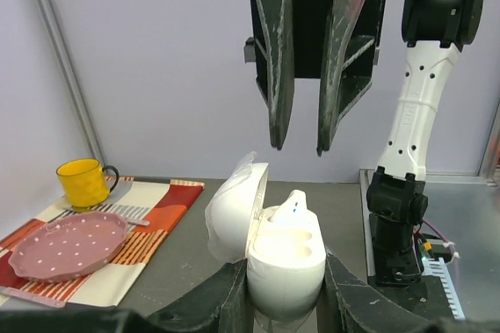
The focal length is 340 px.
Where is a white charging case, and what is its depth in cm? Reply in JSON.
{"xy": [285, 253], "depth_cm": 10.3}
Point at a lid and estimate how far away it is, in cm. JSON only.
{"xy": [232, 213], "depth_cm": 10.4}
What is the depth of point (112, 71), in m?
0.84
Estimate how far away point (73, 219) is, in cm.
69.8
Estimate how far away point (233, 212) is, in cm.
10.4
